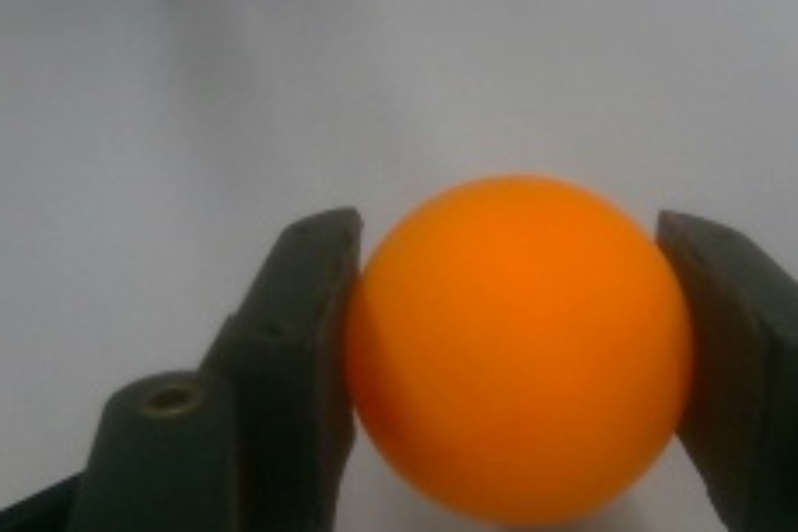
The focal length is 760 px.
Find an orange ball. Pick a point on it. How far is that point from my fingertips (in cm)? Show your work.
Where the fingertips would meet: pixel (496, 261), depth: about 11.2 cm
Orange ball: pixel (516, 327), depth: about 6.3 cm
Ahead = object depth - fingertip depth = 6.3 - 11.2 = -4.9 cm
Right of the fingertips: about -0.2 cm
Down from the fingertips: about 0.3 cm
Distance = sqrt(ahead^2 + right^2 + down^2) = sqrt((-4.9)^2 + (-0.2)^2 + 0.3^2) = 4.9 cm
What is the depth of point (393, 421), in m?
0.07
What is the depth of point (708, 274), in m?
0.08
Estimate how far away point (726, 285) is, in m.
0.07
